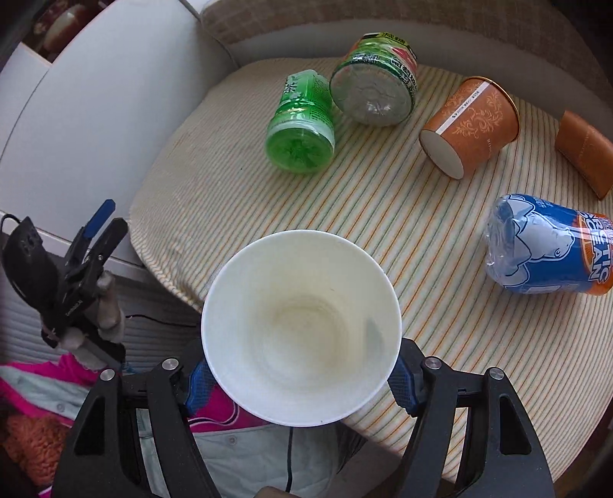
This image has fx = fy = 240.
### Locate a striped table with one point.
<421, 238>

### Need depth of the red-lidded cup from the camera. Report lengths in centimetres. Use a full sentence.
I don't see the red-lidded cup anywhere in the frame.

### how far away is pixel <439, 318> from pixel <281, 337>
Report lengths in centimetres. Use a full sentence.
Pixel <281, 337> and pixel <439, 318> are 11.7 centimetres apart.

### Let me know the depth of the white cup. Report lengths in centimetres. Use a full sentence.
The depth of the white cup is 11.3 centimetres.

